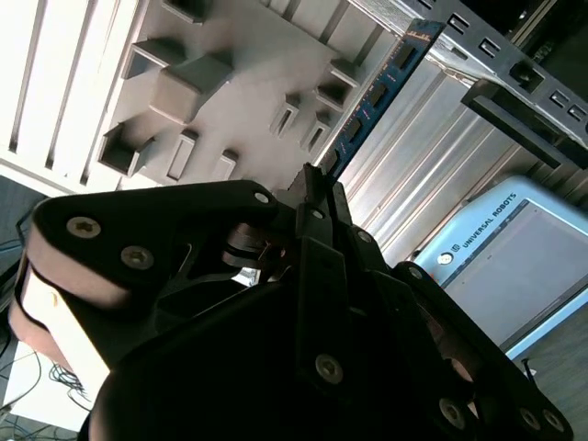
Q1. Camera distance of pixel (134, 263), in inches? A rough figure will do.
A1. 3 inches

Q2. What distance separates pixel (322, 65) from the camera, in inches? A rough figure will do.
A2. 14 inches

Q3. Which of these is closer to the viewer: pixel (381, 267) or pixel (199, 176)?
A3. pixel (381, 267)

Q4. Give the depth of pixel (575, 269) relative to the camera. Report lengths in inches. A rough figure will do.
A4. 18 inches

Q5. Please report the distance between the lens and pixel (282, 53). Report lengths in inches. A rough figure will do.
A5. 14 inches

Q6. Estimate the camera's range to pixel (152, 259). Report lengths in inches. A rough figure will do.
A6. 3 inches

